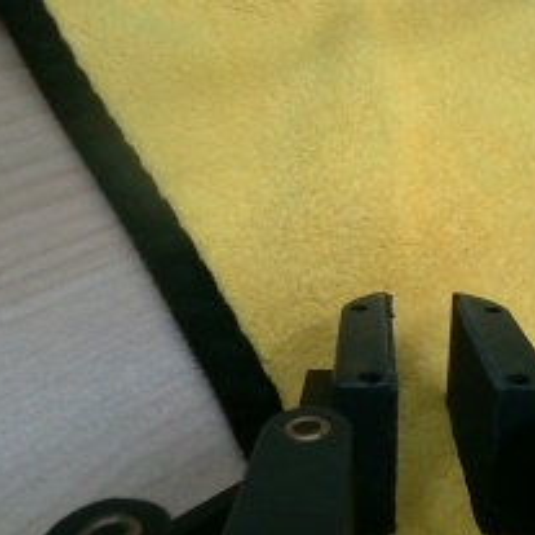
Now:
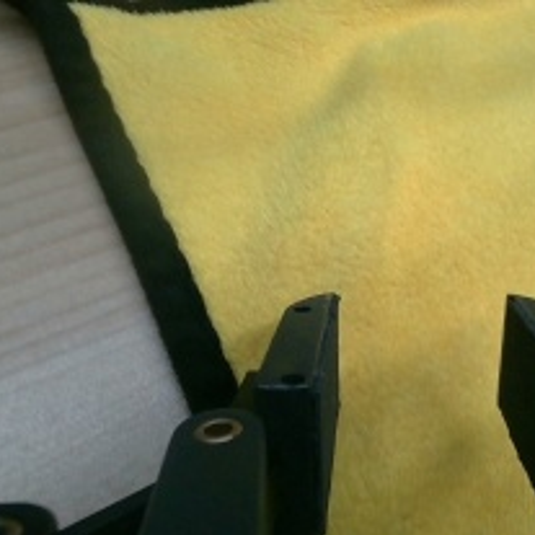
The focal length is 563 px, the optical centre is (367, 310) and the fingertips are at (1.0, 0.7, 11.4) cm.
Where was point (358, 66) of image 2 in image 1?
[338, 19]
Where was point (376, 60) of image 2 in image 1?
[356, 5]
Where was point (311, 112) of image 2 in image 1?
[296, 72]
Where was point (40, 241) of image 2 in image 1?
[14, 186]
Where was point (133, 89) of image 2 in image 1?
[109, 66]
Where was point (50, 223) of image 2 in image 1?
[24, 169]
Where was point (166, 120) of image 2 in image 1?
[148, 94]
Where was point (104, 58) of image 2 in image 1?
[74, 35]
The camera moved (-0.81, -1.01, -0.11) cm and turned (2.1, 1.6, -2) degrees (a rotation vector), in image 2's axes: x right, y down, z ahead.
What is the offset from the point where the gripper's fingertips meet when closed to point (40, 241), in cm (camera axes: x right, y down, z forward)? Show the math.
Same point in image 1: (14, 186)
Lens distortion: small
Without the rotation = (14, 186) rotated by (-2.1, -1.6, 2) degrees = (-1, 193)
Parallax in y = 193 − 241 = -48 px
Pixels from centre = 193 − 310 = -117 px
Depth = (focal length × move down − pixels from centre × move ahead) ÷ parallax = (563 × (-1.01) − (-117) × (-0.11)) ÷ (-48) = (-568.63 − 12.87) ÷ (-48) = -581.5 ÷ (-48) = 12.1 cm
Right of the camera = (x − centre x) × depth ÷ focal length = (40 − 367) × 12.1 ÷ 563 = -7.0 cm
Down from the camera = (y − centre y) × depth ÷ focal length = (241 − 310) × 12.1 ÷ 563 = -1.5 cm
From the fingertips = (right, down, depth) − fingertips = (-7.0, -1.5, 12.1) − (1.0, 0.7, 11.4) = (-8.0, -2.2, 0.7) cm
Between the fingers? no
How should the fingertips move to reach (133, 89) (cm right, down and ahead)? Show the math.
Same point in image 1: (109, 66)
Lens distortion: small
Without the rotation = (109, 66) rotated by (-2.1, -1.6, 2) degrees = (102, 78)
Parallax in x = 102 − 133 = -31 px
Pixels from centre = 102 − 367 = -265 px
Depth = (focal length × move right − pixels from centre × move ahead) ÷ parallax = (563 × (-0.81) − (-265) × (-0.11)) ÷ (-31) = (-456.03 − 29.15) ÷ (-31) = -485.18 ÷ (-31) = 15.7 cm
Right of the camera = (x − centre x) × depth ÷ focal length = (133 − 367) × 15.7 ÷ 563 = -6.5 cm
Down from the camera = (y − centre y) × depth ÷ focal length = (89 − 310) × 15.7 ÷ 563 = -6.2 cm
From the fingertips = (right, down, depth) − fingertips = (-6.5, -6.2, 15.7) − (1.0, 0.7, 11.4) = (-7.5, -6.9, 4.3) cm
Between the fingers? no
